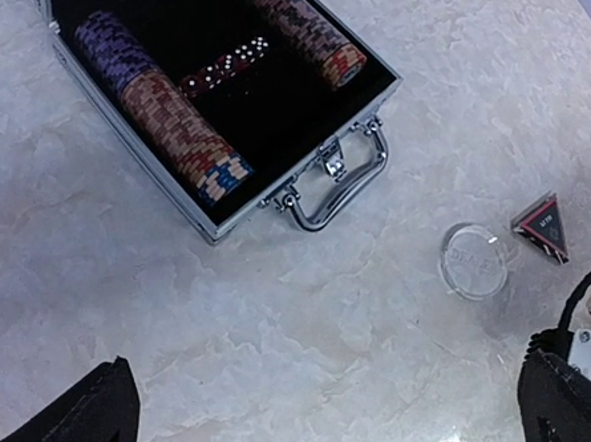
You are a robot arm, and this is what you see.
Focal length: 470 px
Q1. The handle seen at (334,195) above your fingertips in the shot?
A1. Yes.

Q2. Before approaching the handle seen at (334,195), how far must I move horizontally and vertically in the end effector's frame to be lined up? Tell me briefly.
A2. It's 9 mm to the right and 91 mm down.

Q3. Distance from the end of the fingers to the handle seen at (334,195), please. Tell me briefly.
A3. 255 mm from the fingertips.

